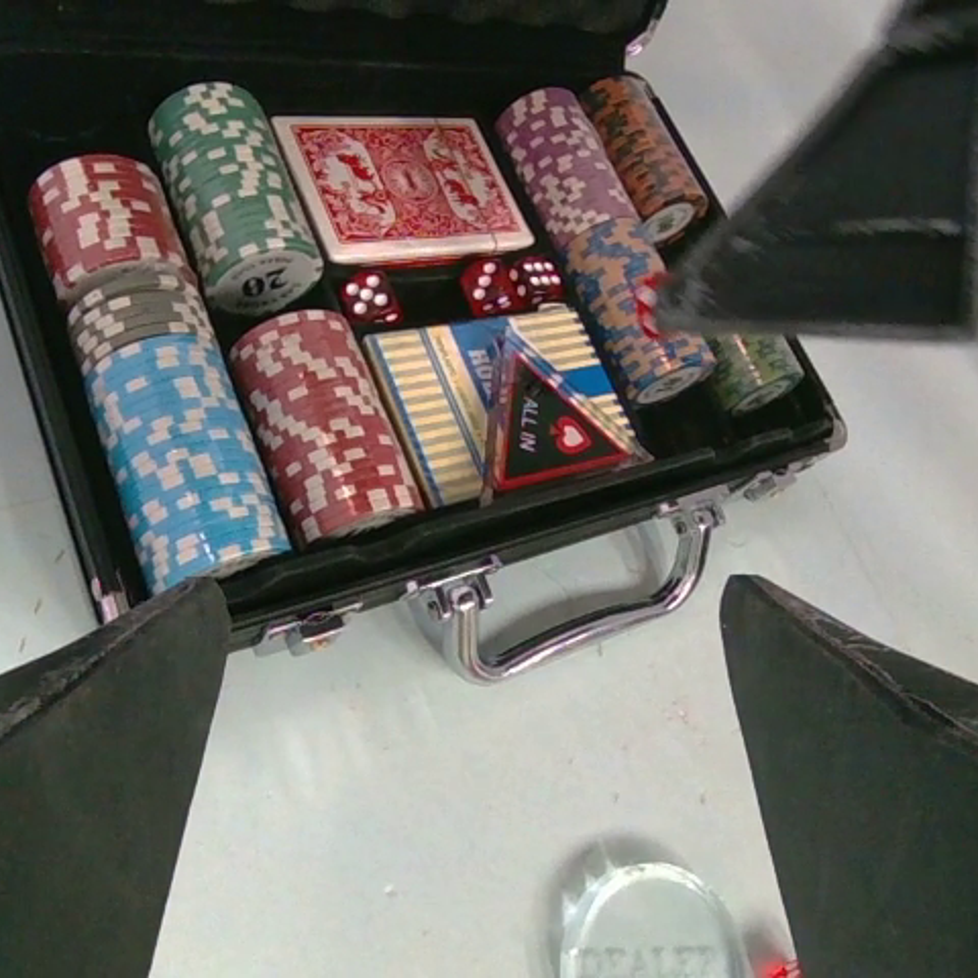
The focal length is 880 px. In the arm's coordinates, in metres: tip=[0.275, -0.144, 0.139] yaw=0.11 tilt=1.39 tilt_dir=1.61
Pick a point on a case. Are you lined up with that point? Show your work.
Case: at (80, 62)
Spot straight below the gripper: (291, 749)
Error right in the picture ≈ -0.100 m
Error up in the picture ≈ 0.200 m
Picture right, in the arm's axes = (cos(yaw), sin(yaw)) = (cos(0.11), sin(0.11)) = (0.994, 0.110)
Picture up, in the arm's axes = (-sin(yaw), cos(yaw)) = (-0.110, 0.994)
Move = error right × picture right + error up × picture up = -0.100 × (0.994, 0.110) + 0.200 × (-0.110, 0.994) = (-0.121, 0.188) m
Goal = tip + move = (0.275, -0.144) + (-0.121, 0.188) = (0.154, 0.044) m
Distance to move = √((-0.121)² + 0.188²) = 0.224 m
Lined up (within 0.02 m)? 0.224 ≥ 0.02, so no
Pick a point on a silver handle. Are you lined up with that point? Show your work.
Silver handle: at (457, 600)
Spot straight below the gripper: (291, 749)
Error right in the picture ≈ 0.040 m
Error up in the picture ≈ 0.042 m
Picture right, in the arm's axes = (cos(yaw), sin(yaw)) = (cos(0.11), sin(0.11)) = (0.994, 0.110)
Picture up, in the arm's axes = (-sin(yaw), cos(yaw)) = (-0.110, 0.994)
Move = error right × picture right + error up × picture up = 0.040 × (0.994, 0.110) + 0.042 × (-0.110, 0.994) = (0.035, 0.046) m
Goal = tip + move = (0.275, -0.144) + (0.035, 0.046) = (0.310, -0.098) m
Distance to move = √(0.035² + 0.046²) = 0.058 m
Lined up (within 0.02 m)? 0.058 ≥ 0.02, so no
